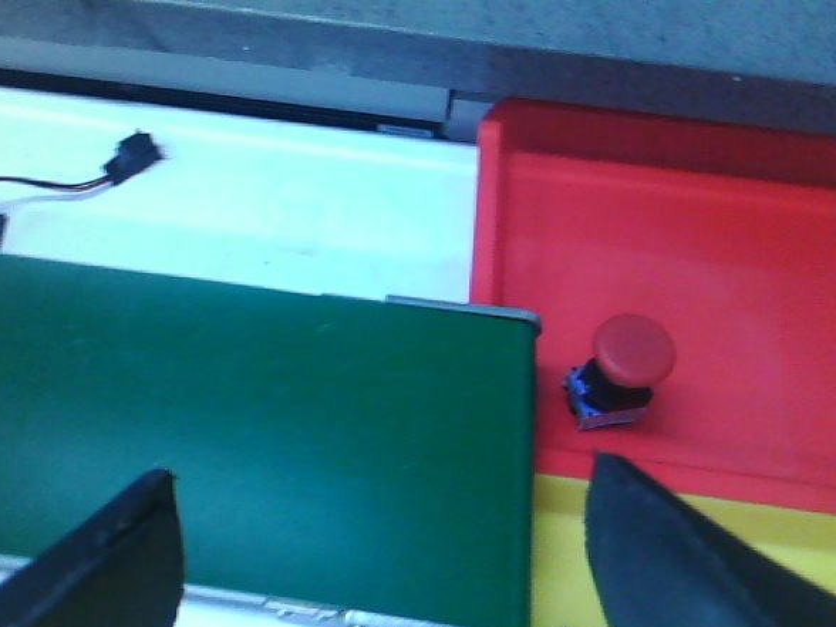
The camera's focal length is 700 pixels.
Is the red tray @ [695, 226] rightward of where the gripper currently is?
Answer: yes
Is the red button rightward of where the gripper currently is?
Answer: yes
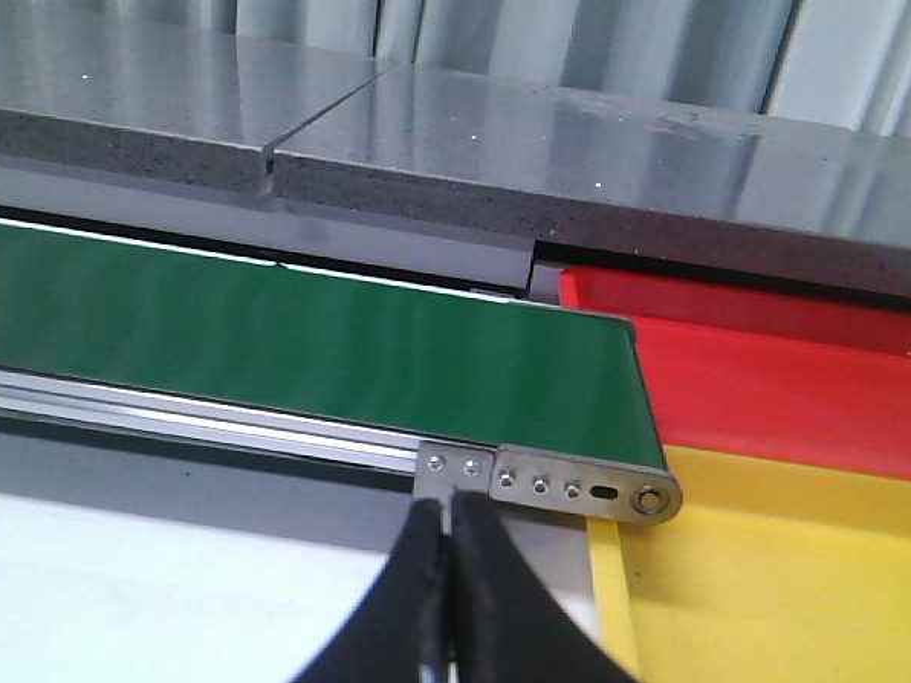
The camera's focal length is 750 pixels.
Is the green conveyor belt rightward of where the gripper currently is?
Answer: no
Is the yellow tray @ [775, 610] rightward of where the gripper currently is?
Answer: yes
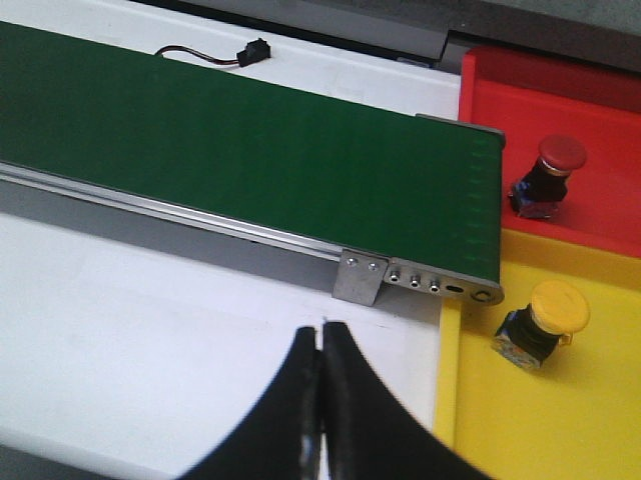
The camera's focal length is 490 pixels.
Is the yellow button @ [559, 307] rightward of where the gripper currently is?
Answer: yes
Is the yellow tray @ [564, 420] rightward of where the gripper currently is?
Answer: yes
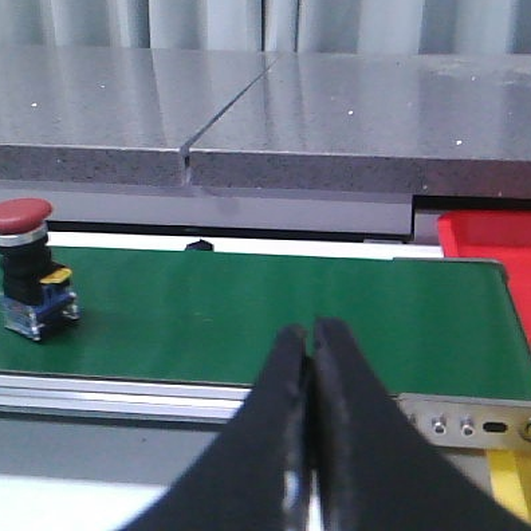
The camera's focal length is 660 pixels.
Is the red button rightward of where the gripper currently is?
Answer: no
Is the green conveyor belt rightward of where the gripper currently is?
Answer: no
